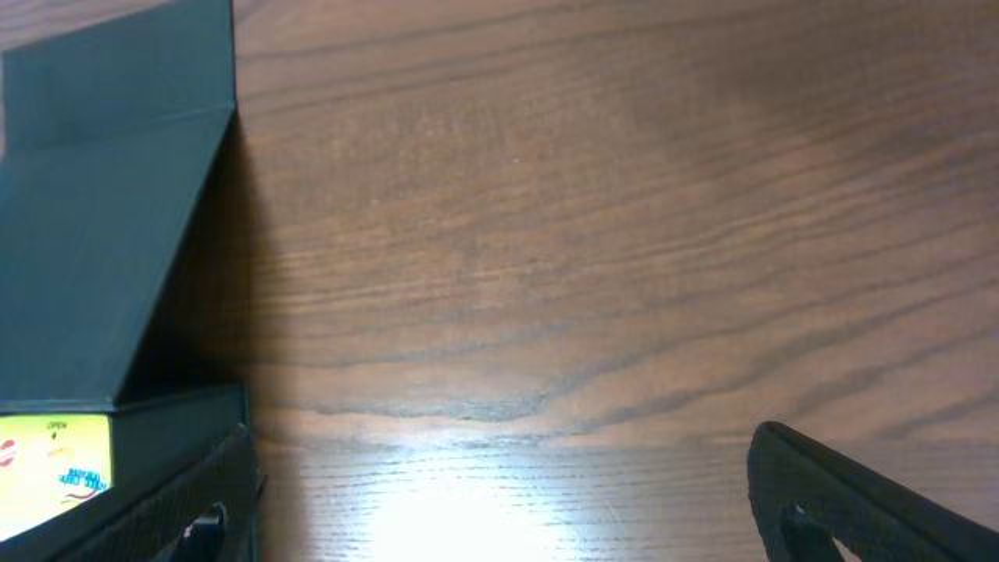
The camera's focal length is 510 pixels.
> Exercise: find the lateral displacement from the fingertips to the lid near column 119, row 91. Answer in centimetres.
25.2 to the left
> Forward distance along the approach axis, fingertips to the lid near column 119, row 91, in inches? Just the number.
11.1
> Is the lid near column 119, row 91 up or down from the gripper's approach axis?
up
